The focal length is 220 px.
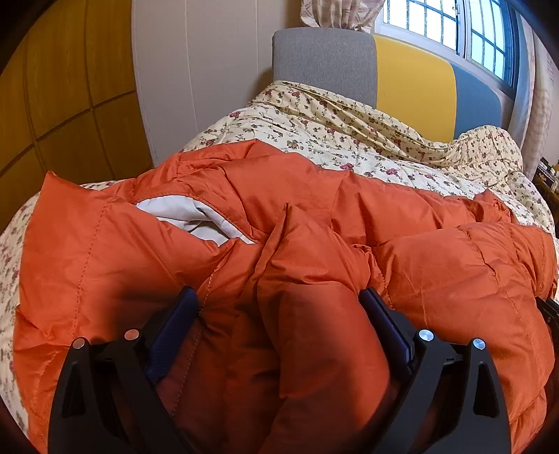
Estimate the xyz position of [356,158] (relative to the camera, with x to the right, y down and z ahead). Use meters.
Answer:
(0.166, -0.161, 0.422)

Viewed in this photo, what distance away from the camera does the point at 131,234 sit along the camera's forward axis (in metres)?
0.087

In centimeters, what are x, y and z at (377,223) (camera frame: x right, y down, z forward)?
(5.9, -0.6, 12.0)

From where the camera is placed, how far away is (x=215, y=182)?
0.389 feet

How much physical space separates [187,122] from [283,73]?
76.3 cm

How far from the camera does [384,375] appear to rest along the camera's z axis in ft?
0.178

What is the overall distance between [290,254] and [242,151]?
3.99 inches

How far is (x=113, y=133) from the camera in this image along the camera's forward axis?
865mm

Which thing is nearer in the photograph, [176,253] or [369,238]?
[176,253]

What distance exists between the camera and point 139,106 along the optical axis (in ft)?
3.361

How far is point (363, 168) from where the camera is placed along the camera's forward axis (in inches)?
15.52

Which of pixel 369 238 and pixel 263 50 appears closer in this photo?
pixel 369 238

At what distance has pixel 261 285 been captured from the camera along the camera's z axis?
9.0cm

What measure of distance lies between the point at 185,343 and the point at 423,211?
167mm

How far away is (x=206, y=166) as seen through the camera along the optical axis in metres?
0.141

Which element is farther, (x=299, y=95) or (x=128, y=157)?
(x=128, y=157)

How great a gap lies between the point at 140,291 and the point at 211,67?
1236mm

